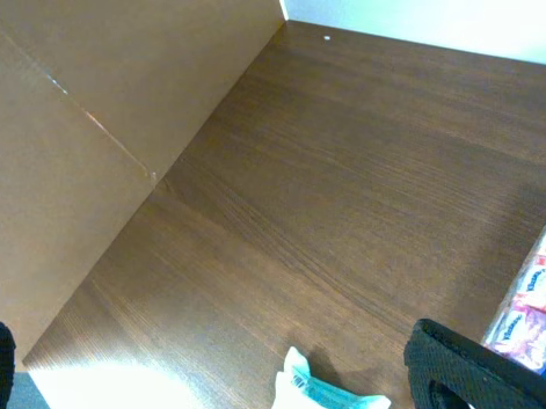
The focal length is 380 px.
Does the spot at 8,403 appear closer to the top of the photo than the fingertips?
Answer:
No.
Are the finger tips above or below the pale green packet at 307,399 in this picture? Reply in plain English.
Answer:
In the picture, the finger tips are above the pale green packet at 307,399.
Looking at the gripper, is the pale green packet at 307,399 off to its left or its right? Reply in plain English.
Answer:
The pale green packet at 307,399 is positioned to the gripper's right.
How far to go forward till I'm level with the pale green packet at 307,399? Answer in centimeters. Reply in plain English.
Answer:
Along the gripper's pointing direction, the pale green packet at 307,399 lies ahead of the fingertips by 20.3 cm.
